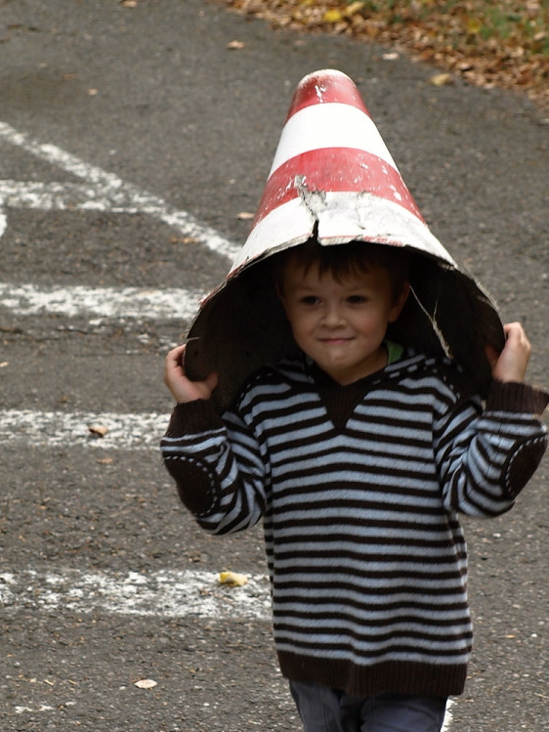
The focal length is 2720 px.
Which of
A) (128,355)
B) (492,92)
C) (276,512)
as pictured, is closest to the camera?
(276,512)

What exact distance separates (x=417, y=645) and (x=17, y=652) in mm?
3584

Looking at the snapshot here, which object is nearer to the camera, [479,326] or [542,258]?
[479,326]

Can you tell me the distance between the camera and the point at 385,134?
61.0ft

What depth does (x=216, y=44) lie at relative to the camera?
73.3ft

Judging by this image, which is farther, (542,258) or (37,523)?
(542,258)

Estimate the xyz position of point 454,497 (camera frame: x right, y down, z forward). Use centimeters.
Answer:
(36, 27, 549)

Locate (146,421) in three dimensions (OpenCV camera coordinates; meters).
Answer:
(-0.57, 0.25, 12.06)

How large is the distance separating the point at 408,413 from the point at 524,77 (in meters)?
15.2

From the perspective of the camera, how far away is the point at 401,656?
5.65m

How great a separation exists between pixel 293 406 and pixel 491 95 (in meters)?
14.6

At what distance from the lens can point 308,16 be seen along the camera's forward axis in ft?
76.9

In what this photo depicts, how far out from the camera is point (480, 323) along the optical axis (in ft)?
19.0

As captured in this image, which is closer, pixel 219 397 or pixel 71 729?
pixel 219 397

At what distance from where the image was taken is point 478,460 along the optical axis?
17.7 feet

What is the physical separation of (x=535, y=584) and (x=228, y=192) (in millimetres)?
7335

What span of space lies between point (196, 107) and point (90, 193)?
3.03 metres

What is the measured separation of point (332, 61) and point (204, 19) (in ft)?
8.56

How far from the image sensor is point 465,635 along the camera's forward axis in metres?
5.76

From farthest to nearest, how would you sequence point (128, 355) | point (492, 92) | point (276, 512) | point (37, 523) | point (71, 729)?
point (492, 92) → point (128, 355) → point (37, 523) → point (71, 729) → point (276, 512)

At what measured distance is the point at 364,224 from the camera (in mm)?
5409

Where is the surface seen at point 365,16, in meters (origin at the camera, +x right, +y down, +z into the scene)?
(0.78, -3.00, 23.38)

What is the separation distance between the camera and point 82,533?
10536 millimetres
